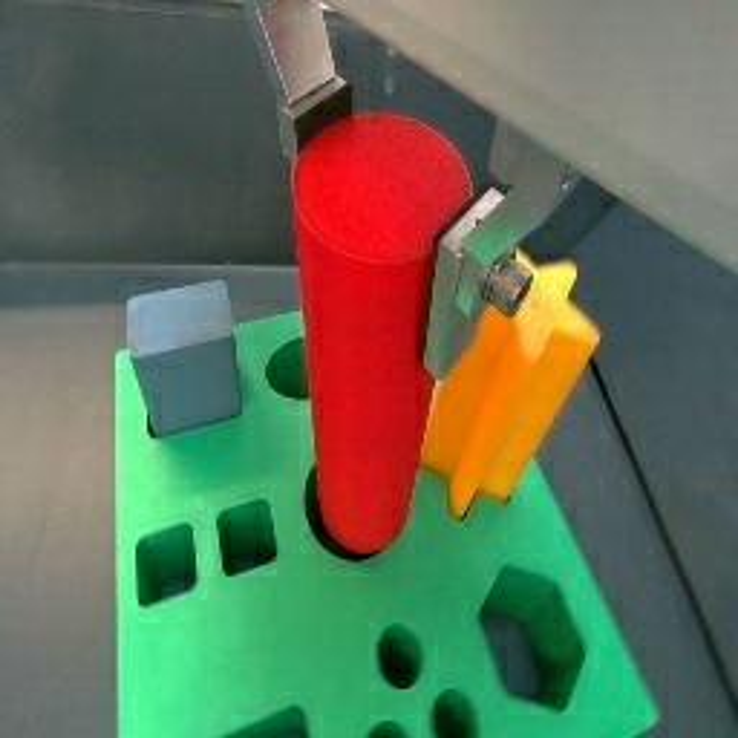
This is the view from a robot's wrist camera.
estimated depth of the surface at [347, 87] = 13.5 cm
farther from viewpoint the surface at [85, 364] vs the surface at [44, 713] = the surface at [85, 364]
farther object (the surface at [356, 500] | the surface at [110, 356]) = the surface at [110, 356]
